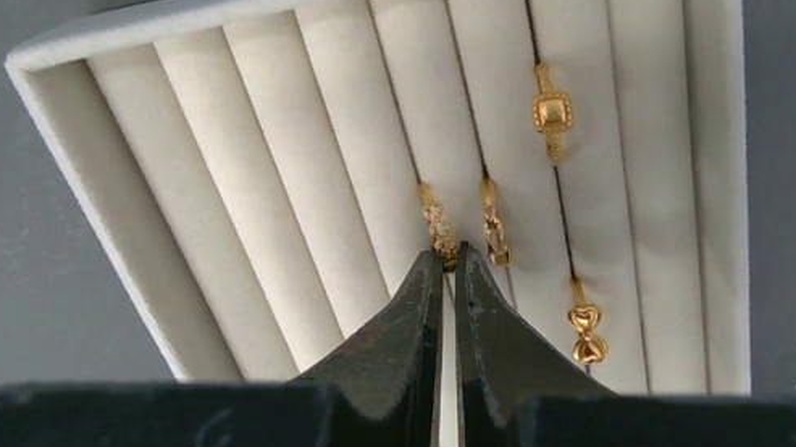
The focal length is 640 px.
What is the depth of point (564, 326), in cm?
16.1
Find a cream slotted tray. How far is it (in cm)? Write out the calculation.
Pixel: (244, 131)
Edges: (50, 149), (743, 134)
Apparent span = √((743 − 50)² + (149 − 134)²) = 693 px
Real span ≈ 13.7 cm
Depth = focal length × real span ÷ apparent span = 640 × 13.7 ÷ 693 = 12.7 cm
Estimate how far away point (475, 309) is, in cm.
10.5
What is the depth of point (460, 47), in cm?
13.0
